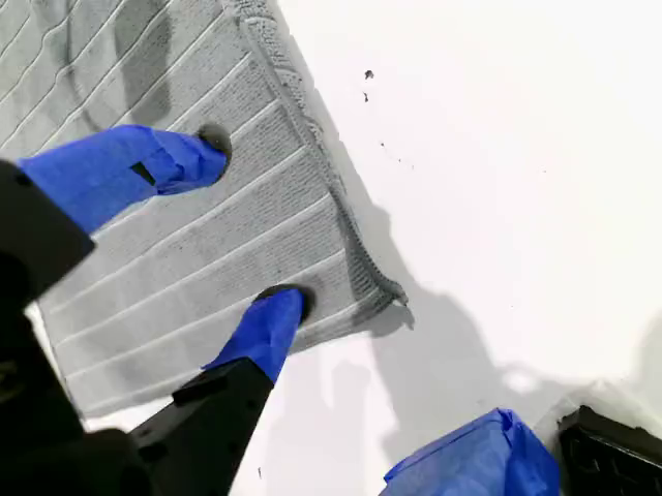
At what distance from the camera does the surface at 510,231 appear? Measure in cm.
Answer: Close to 16 cm.
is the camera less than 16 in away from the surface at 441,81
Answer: Yes
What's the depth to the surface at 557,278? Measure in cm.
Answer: I'd say 15 cm.
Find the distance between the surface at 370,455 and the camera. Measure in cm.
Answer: 19 cm from the camera.
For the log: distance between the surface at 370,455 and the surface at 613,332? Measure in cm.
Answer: 10 cm or so.
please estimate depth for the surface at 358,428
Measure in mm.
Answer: I'd say 195 mm.
